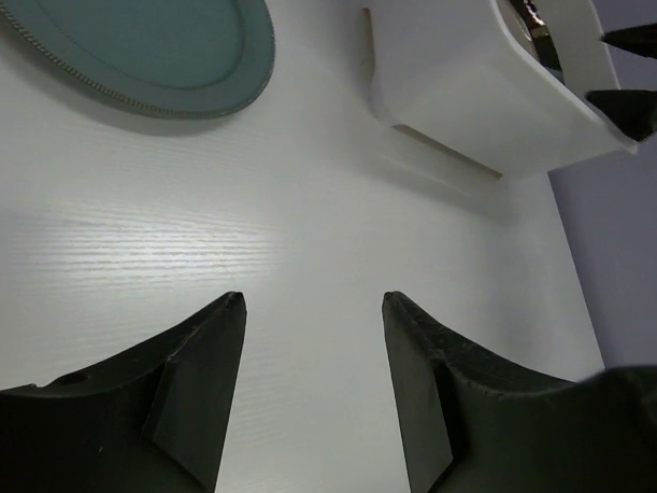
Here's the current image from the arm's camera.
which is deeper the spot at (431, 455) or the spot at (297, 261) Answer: the spot at (297, 261)
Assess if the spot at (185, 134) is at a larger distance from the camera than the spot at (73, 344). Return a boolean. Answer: true
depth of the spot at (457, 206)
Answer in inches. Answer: 21.0 in
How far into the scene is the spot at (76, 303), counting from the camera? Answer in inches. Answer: 9.6 in
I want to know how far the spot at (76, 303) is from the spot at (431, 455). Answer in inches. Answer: 9.1 in
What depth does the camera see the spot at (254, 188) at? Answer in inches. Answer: 13.6 in
